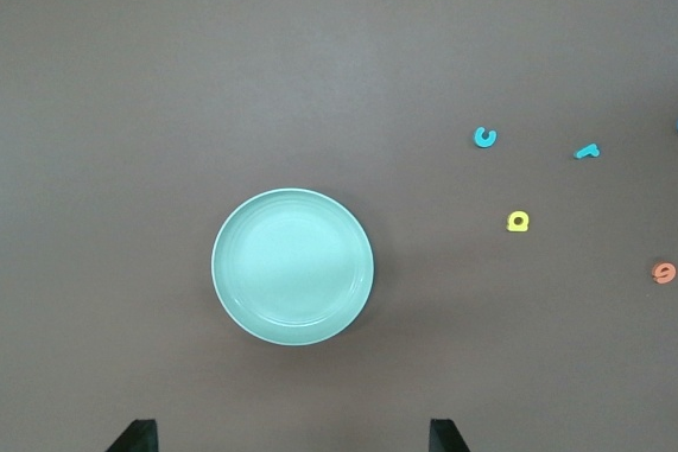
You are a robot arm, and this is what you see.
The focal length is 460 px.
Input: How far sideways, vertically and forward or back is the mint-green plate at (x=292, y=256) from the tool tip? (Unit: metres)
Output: left: 0.030 metres / up: 0.024 metres / forward: 0.420 metres
